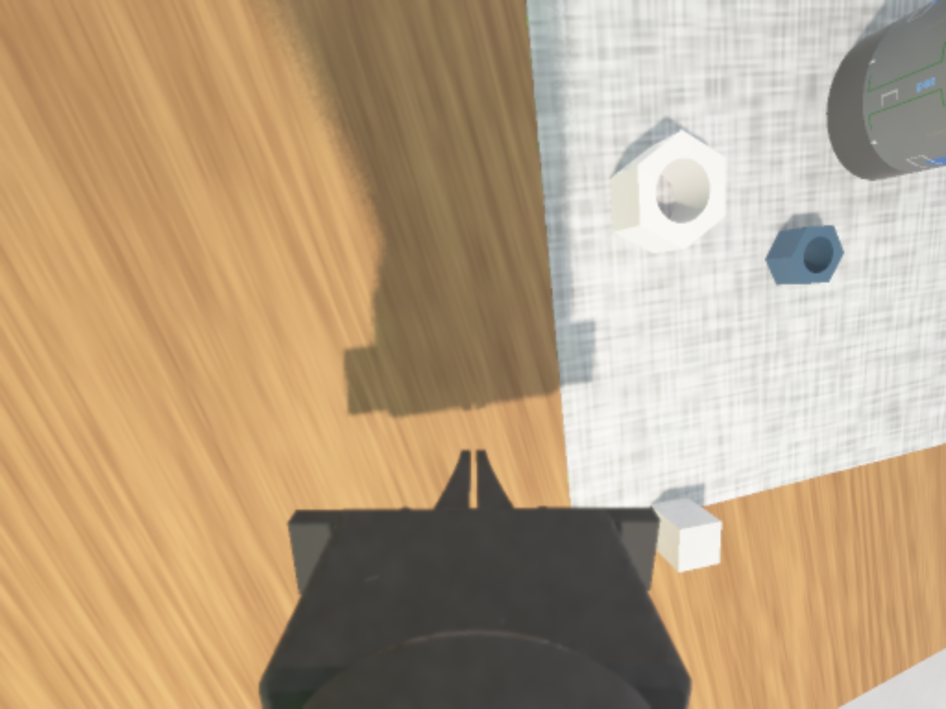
**what in-plane offset gets the end effector aligned with the cube in the wrist cam view**
Adjust 9.9 cm right and 5.2 cm down.

**What's the distance between the gripper's fingertips and the nut near column 817, row 255?**
The nut near column 817, row 255 is 19.0 cm away.

**What planar nudge makes the fingers point straight at the nut near column 690, row 189?**
Just 9.2 cm right and 9.9 cm up.

**After a 3 cm push forward along its pointing axis, is the end effector still shy of the point at column 183, row 176?**
no

**Robot, is the point at column 520, row 316 under 3 cm from your finger tips?**
no

